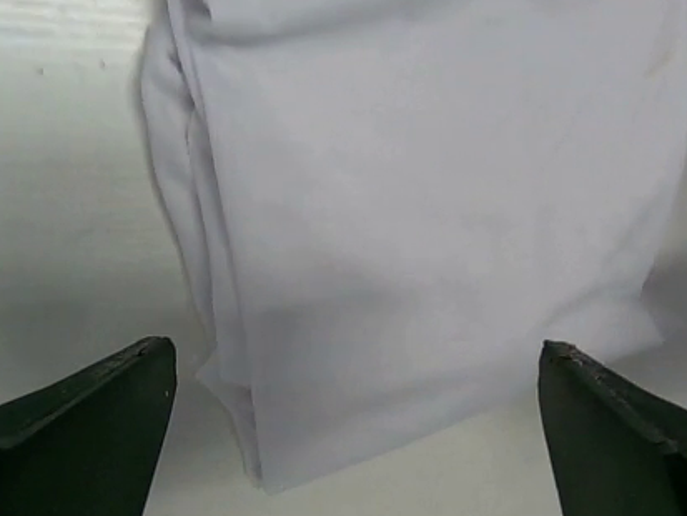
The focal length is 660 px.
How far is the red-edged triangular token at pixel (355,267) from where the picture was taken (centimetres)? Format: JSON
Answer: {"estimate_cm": null}
Point to the tabletop, then give the depth in centimetres. Format: JSON
Answer: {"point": [7, 125], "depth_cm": 21}
Report the depth value at the point at (662,50). Give it in centimetres. Format: JSON
Answer: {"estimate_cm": 31}
